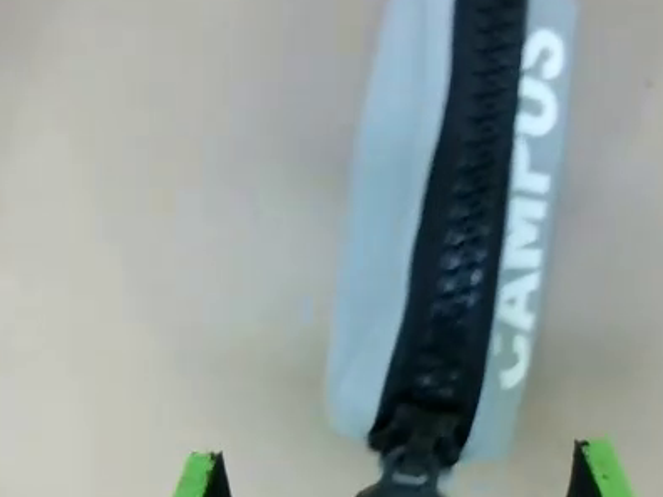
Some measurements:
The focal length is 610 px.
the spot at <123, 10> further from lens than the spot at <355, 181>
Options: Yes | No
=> Yes
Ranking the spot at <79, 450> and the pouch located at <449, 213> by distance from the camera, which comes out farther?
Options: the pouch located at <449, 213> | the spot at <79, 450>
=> the spot at <79, 450>
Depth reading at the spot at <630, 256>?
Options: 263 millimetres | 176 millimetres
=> 263 millimetres
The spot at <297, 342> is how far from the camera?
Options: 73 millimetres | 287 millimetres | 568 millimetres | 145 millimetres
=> 287 millimetres
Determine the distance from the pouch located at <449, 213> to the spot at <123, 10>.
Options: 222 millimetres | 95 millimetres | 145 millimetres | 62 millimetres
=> 222 millimetres
